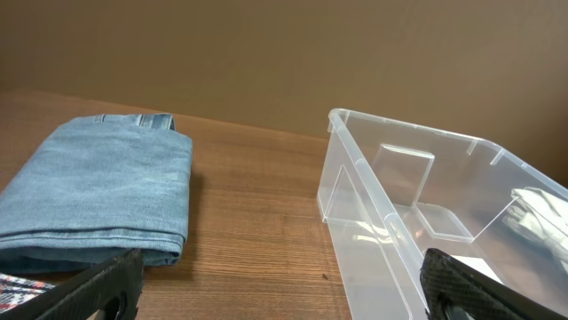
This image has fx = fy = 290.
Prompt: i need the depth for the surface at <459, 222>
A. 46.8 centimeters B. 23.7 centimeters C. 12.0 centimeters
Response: A. 46.8 centimeters

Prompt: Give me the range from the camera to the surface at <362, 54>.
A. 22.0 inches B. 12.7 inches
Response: A. 22.0 inches

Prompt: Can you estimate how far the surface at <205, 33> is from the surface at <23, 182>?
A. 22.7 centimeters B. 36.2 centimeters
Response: B. 36.2 centimeters

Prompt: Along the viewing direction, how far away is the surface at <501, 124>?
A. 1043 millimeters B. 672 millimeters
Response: B. 672 millimeters

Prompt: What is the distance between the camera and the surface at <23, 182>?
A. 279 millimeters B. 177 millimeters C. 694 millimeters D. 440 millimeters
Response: A. 279 millimeters

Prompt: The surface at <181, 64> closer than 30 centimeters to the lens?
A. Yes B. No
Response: B. No

